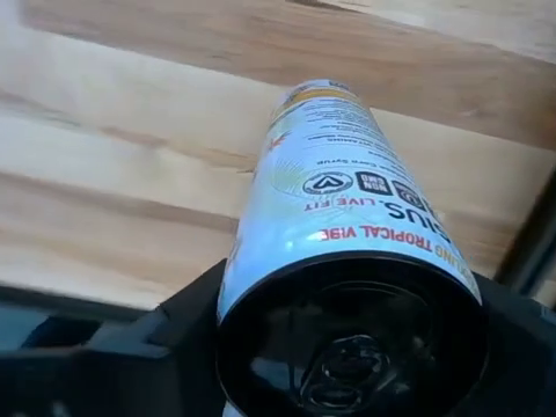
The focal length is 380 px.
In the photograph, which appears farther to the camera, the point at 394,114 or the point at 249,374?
the point at 394,114

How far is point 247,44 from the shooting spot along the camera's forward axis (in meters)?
0.199

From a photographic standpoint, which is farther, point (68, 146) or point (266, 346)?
point (68, 146)

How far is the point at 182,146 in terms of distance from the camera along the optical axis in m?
0.230

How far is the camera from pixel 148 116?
22.3 cm

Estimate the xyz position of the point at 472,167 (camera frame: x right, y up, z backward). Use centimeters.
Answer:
(11.9, 2.5, -22.0)

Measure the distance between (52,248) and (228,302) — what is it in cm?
25.6

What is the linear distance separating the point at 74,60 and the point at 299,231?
199 millimetres

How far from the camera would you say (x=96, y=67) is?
0.697ft

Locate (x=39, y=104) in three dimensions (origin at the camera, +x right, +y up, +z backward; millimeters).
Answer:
(-136, 59, -226)

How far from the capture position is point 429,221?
0.256 ft

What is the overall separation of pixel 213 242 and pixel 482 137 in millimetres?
183

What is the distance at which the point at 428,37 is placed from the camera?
0.188m

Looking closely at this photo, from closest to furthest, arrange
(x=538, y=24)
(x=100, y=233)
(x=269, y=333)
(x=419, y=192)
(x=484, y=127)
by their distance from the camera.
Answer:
(x=269, y=333) < (x=419, y=192) < (x=538, y=24) < (x=484, y=127) < (x=100, y=233)

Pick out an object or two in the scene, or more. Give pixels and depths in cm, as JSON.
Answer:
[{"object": "white can", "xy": [333, 175], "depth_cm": 8.6}]

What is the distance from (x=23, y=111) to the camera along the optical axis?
0.751 feet

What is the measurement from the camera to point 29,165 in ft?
0.808

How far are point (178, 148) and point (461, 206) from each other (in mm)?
182
